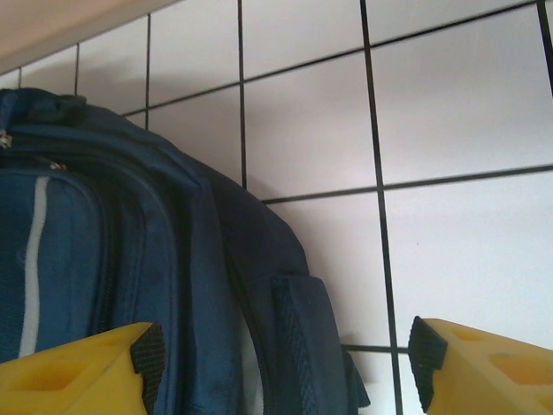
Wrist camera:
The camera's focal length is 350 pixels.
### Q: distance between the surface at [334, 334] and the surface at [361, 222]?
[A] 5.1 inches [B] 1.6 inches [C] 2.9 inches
[C]

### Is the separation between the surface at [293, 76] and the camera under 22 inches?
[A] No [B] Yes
[B]

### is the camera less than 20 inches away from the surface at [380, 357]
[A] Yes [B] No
[A]

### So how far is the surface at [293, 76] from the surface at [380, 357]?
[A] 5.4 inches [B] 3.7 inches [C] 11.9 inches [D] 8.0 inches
[D]

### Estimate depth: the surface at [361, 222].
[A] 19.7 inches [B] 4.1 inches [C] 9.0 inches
[C]

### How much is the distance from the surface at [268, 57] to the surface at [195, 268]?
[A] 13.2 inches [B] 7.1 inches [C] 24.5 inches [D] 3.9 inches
[B]

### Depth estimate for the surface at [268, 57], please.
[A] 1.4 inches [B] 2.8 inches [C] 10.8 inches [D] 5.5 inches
[C]

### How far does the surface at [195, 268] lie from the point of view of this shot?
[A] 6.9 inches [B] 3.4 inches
[A]

